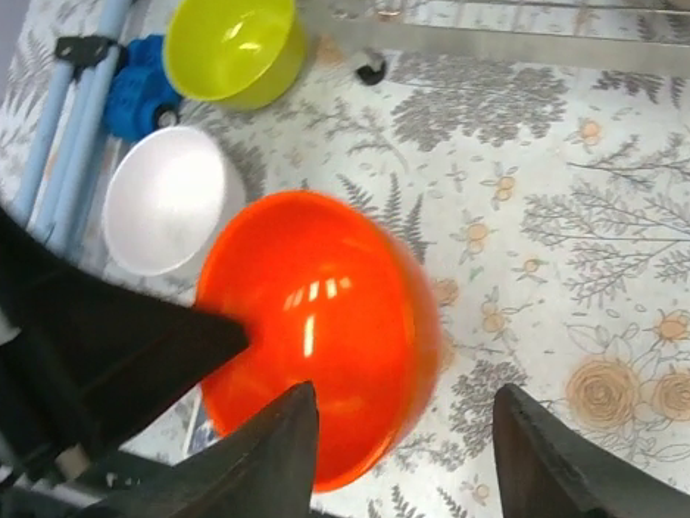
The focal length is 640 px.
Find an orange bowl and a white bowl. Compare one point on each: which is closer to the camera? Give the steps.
Orange bowl: at (312, 275), depth ≈ 26.8 cm
White bowl: at (174, 199), depth ≈ 49.3 cm
Compare the depths: 26.8 < 49.3
Answer: orange bowl
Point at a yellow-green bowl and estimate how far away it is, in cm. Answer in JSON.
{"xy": [234, 44], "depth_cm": 50.3}
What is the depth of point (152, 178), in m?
0.483
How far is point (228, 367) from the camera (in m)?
0.271
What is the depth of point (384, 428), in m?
0.232
